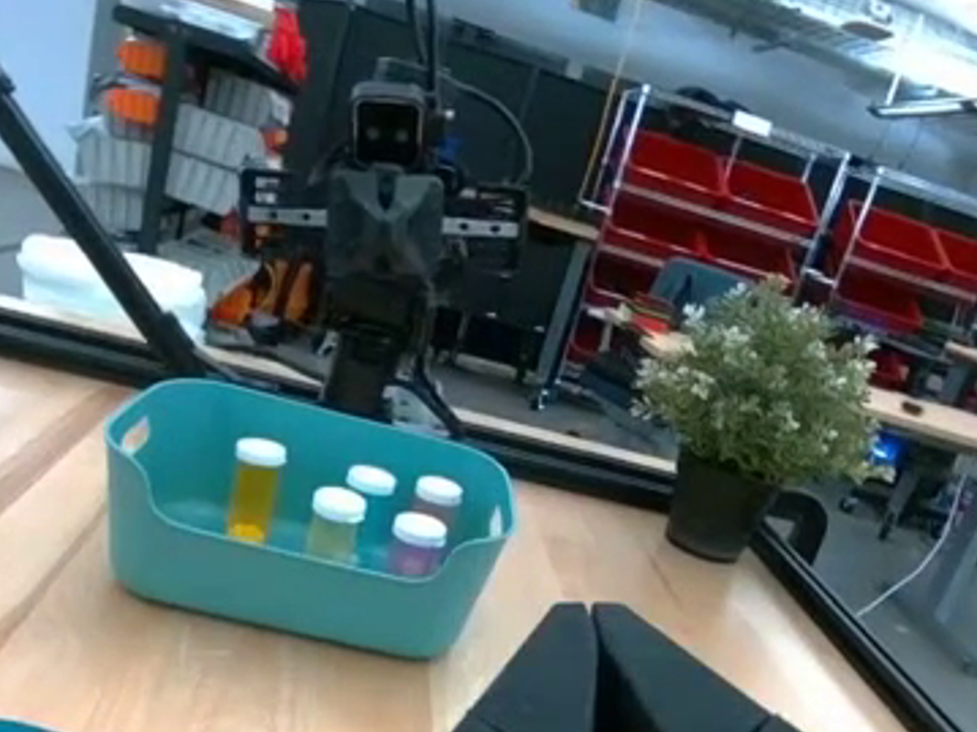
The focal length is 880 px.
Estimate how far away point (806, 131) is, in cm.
468.1
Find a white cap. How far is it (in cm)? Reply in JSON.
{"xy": [262, 453], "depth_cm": 47.8}
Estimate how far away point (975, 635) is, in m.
3.28
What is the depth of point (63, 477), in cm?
52.7
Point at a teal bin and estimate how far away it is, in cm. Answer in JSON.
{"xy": [189, 567], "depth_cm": 41.0}
